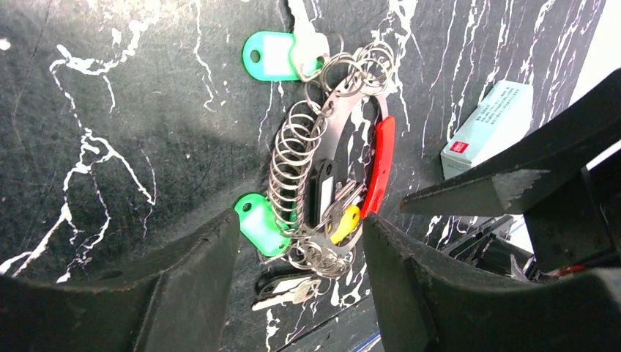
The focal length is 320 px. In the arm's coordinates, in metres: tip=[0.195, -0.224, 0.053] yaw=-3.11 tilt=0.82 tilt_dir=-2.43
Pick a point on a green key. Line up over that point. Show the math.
Green key: pixel (253, 208)
Going straight down, the gripper lands at: (256, 190)
Offset right in the image ≈ -0.004 m
Offset up in the image ≈ -0.009 m
Image right, in the arm's axes = (cos(yaw), sin(yaw)) = (cos(-3.11), sin(-3.11)) = (-1.000, -0.032)
Image up, in the arm's axes = (-sin(yaw), cos(yaw)) = (0.032, -1.000)
Move = offset right · image right + offset up · image up = -0.004 · (-1.000, -0.032) + (-0.009) · (0.032, -1.000) = (0.004, 0.009) m
Goal = tip + move = (0.195, -0.224) + (0.004, 0.009) = (0.199, -0.215) m
Length of the move = √(0.004² + 0.009²) = 0.010 m
Lined up before the move (within 0.02 m)? 0.010 < 0.02, so yes
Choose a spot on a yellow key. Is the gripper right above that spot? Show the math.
Yellow key: pixel (350, 219)
Going straight down, the gripper lands at: (256, 190)
Offset right in the image ≈ 0.076 m
Offset up in the image ≈ -0.044 m
Image right, in the arm's axes = (cos(yaw), sin(yaw)) = (cos(-3.11), sin(-3.11)) = (-1.000, -0.032)
Image up, in the arm's axes = (-sin(yaw), cos(yaw)) = (0.032, -1.000)
Move = offset right · image right + offset up · image up = 0.076 · (-1.000, -0.032) + (-0.044) · (0.032, -1.000) = (-0.077, 0.042) m
Goal = tip + move = (0.195, -0.224) + (-0.077, 0.042) = (0.118, -0.182) m
Length of the move = √((-0.077)² + 0.042²) = 0.088 m
Lined up (within 0.02 m)? 0.088 ≥ 0.02, so no
